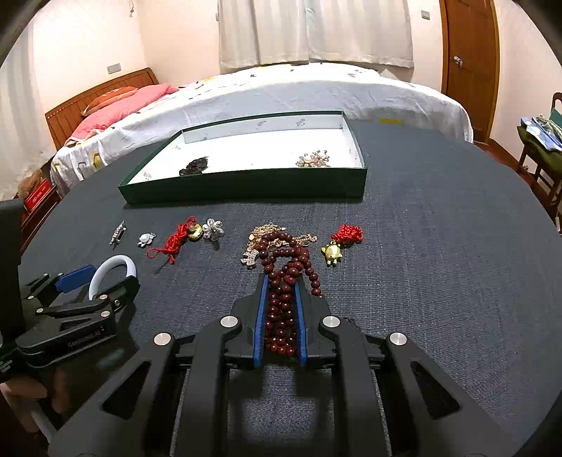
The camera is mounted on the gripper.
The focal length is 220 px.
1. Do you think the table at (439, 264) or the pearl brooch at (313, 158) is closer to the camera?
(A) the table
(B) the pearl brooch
(A)
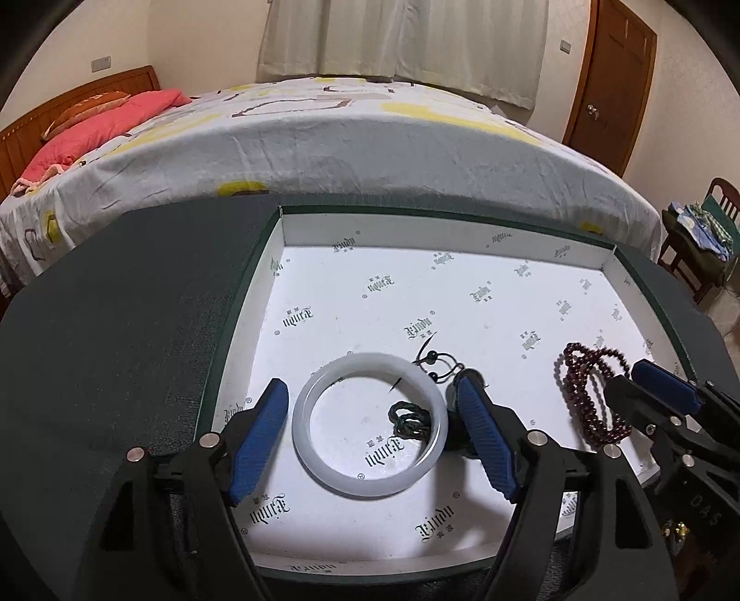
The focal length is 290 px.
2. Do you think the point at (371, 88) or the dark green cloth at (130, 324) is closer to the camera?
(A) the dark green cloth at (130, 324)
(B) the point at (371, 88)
(A)
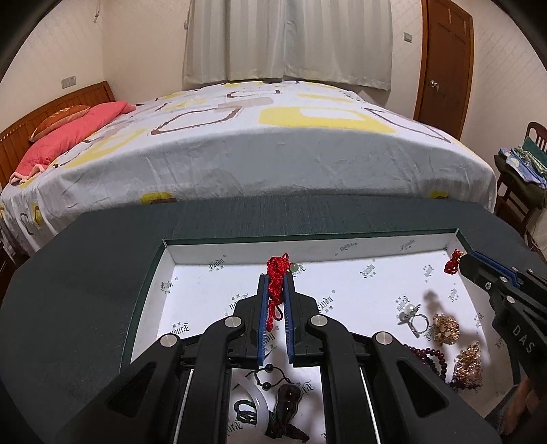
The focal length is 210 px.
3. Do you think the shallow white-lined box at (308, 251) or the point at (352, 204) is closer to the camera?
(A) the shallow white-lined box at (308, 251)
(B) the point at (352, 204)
(A)
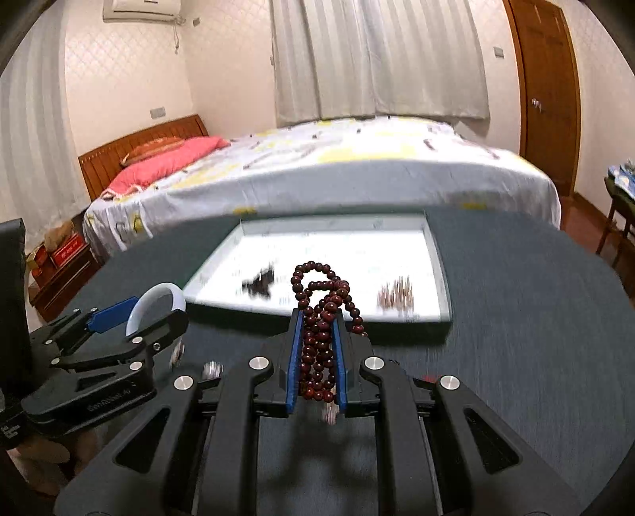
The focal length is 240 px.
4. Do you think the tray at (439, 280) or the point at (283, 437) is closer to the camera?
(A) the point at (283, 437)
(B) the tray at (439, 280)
(A)
